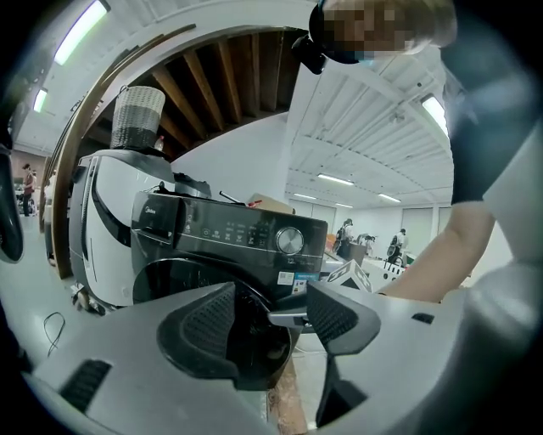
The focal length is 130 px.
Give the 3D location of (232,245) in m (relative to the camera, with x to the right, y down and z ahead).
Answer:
(-0.093, 0.065, 0.293)

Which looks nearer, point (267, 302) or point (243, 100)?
point (267, 302)

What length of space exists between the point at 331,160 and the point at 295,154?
3.262ft

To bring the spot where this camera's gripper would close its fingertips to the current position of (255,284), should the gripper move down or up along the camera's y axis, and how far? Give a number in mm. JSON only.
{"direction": "down", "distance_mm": 114}

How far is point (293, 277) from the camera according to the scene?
0.308 metres

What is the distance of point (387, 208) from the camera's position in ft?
14.706

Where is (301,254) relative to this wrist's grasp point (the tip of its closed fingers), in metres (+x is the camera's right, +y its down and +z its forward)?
(0.067, 0.036, 0.197)

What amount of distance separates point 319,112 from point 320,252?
246.0 centimetres

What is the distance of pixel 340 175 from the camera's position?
3874mm

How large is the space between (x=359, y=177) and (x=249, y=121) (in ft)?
12.525

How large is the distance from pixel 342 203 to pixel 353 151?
2.900m

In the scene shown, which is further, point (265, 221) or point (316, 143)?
point (316, 143)

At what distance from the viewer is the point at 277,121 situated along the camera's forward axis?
1638 mm

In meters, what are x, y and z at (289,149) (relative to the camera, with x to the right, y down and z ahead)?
(0.323, -1.214, 2.074)

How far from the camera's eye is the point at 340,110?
1534 millimetres

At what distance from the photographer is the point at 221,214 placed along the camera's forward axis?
28.8 cm

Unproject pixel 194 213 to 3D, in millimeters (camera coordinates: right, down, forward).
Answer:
(-186, -11, 285)

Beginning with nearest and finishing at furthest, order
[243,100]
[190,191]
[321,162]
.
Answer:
[190,191] < [243,100] < [321,162]

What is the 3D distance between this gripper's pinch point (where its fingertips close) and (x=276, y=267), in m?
0.204

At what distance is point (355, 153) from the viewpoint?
2536 millimetres

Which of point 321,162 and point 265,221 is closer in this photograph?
point 265,221

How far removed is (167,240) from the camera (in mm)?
286

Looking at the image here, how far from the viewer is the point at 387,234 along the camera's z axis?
4.252m

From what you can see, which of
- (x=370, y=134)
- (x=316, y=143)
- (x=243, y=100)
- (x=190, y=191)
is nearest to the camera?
(x=190, y=191)

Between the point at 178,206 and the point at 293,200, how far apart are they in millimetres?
5085

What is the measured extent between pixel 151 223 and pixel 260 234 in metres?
0.312

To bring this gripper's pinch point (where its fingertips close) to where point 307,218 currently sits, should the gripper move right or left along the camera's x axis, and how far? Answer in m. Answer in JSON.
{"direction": "right", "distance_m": 0.080}
